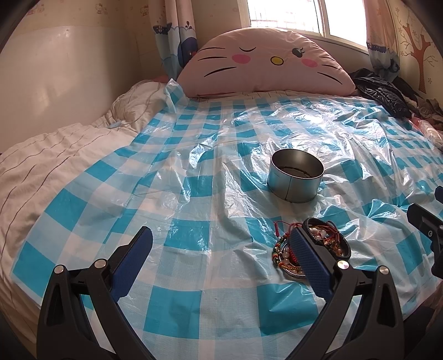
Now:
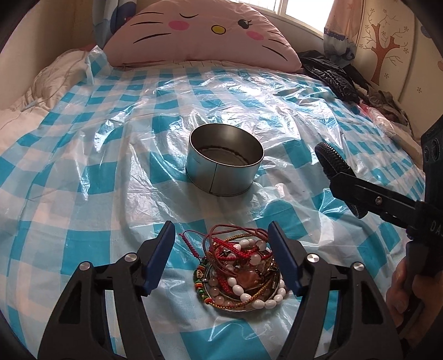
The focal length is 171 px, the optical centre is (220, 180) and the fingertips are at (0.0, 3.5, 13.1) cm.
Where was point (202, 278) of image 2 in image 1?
[278, 251]
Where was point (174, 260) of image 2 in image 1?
[260, 239]
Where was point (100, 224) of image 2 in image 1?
[201, 216]
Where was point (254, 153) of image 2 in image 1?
[317, 171]
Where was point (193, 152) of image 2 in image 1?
[274, 169]
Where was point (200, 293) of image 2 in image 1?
[275, 260]
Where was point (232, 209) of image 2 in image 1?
[301, 211]
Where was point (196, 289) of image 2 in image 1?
[273, 258]
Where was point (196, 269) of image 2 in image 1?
[274, 245]
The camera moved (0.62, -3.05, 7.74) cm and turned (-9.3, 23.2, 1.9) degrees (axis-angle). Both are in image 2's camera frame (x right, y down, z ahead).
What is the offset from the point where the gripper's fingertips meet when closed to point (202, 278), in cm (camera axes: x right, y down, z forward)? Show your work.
Same point in image 1: (278, 251)
Lens distortion: large, but it mostly cancels out here
Without the rotation = (278, 251) rotated by (9.3, -23.2, -1.9) degrees = (207, 217)
Shift in y = 217 - 278 = -61 px
Pixels from centre = 217 - 180 = 37 px
Depth = (focal length × move down - pixels from centre × move ahead) / shift = (171 × (-3.05) - 37 × 7.74) / (-61) = (-521.55 - 286.38) / (-61) = -807.93 / (-61) = 13.2 cm
Right of the camera ≈ -1.5 cm
Down from the camera ≈ 8.6 cm
From the fingertips = (right, down, depth) - fingertips = (-1.5, 8.6, 13.2) - (0.0, 3.5, 13.1) = (-1.5, 5.1, 0.1) cm
Between the fingers? no
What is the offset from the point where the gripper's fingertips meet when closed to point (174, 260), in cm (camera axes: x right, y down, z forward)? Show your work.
Same point in image 1: (260, 239)
Lens distortion: too large to triangulate
Depth by eye ≈ 13.1 cm
Right of the camera ≈ -3.9 cm
Down from the camera ≈ 6.9 cm
From the fingertips = (right, down, depth) - fingertips = (-3.9, 6.9, 13.1) - (0.0, 3.5, 13.1) = (-3.9, 3.4, 0.0) cm
Between the fingers? no
